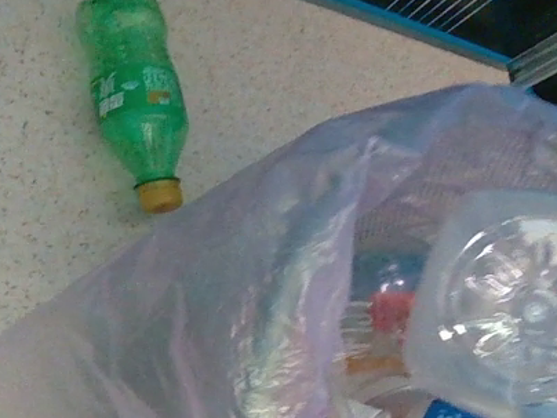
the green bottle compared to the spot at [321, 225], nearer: the spot at [321, 225]
